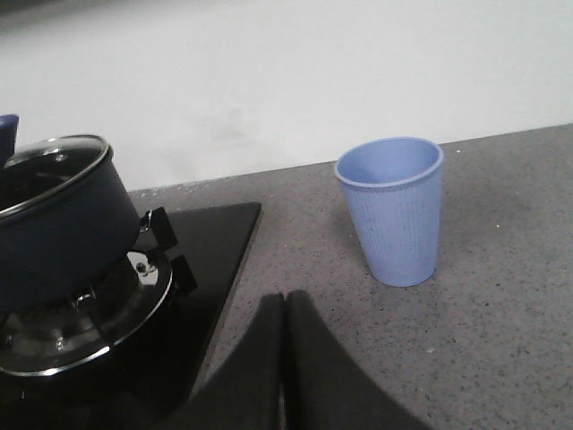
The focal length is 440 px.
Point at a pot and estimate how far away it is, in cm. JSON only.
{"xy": [70, 219], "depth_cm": 33.6}
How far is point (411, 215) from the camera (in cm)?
31.2
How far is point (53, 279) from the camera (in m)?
0.341
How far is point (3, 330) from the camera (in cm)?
39.9
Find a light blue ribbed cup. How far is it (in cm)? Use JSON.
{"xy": [403, 246], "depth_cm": 33.1}
